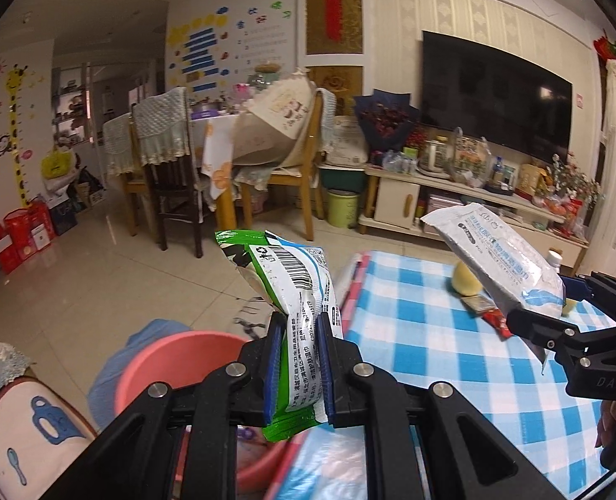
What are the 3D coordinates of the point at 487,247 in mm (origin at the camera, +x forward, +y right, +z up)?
(157, 133, 3)

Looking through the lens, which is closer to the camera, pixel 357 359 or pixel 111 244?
pixel 357 359

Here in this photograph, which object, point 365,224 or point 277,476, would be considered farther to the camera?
point 365,224

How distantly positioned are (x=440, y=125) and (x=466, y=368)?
158.4 cm

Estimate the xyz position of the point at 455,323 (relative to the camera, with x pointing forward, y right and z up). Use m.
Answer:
(0.402, 0.270, -0.132)

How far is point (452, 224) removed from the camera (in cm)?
16.5

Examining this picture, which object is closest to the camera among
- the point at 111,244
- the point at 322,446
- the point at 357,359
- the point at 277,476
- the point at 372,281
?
the point at 357,359

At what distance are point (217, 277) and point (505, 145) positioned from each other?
1987 mm

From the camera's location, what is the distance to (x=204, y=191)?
126.1 centimetres

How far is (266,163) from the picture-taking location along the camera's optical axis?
1422 millimetres

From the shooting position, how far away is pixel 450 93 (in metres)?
1.25

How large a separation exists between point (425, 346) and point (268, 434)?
34.5 centimetres

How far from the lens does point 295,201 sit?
2.05 metres

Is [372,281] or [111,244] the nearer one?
[372,281]

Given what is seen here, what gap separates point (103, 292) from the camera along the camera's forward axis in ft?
3.58

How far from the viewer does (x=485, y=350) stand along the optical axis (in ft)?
1.11

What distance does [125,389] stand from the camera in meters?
0.22

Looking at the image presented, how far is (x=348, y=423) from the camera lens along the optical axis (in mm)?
64

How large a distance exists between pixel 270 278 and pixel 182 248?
1.59 m

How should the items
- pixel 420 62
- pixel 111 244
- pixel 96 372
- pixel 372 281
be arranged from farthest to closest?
pixel 111 244 → pixel 420 62 → pixel 96 372 → pixel 372 281

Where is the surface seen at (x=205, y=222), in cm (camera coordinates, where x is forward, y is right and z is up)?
(180.7, -76.0, 21.1)

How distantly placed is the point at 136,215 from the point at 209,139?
3.574 feet

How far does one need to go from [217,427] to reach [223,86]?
7.756 feet
